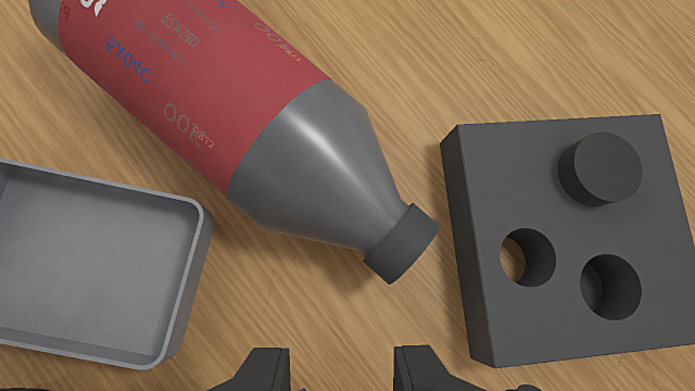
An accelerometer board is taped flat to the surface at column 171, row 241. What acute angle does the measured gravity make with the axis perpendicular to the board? 0°
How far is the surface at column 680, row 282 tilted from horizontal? 0°
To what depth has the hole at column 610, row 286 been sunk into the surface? 24 millimetres
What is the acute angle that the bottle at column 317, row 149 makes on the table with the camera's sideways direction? 41°
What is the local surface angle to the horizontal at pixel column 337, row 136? 31°
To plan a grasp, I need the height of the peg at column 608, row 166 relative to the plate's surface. 12 millimetres
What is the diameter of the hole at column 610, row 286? 27 millimetres
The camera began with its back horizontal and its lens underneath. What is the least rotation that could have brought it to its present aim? 13°
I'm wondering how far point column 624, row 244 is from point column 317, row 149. 138 millimetres
